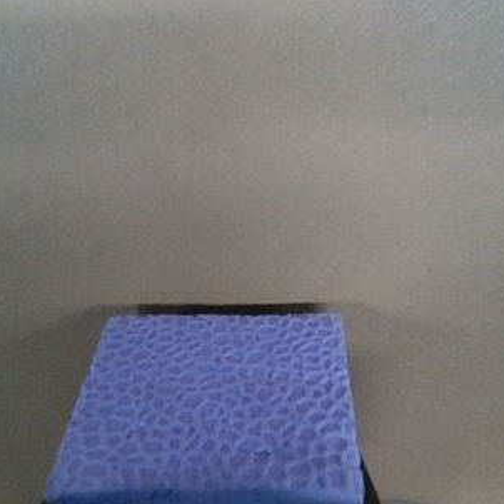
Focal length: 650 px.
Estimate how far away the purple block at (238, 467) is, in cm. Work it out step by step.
True size ~ 5.6 cm
Endpoints: (55, 467), (359, 467)
Size in pixels = 359 - 55 = 304 px
Distance from the camera = focal length * true size / size in pixels = 650 * 5.6 / 304 = 12.0 cm
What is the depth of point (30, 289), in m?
0.175
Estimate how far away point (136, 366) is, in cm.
14.6
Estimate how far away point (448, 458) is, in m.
0.189
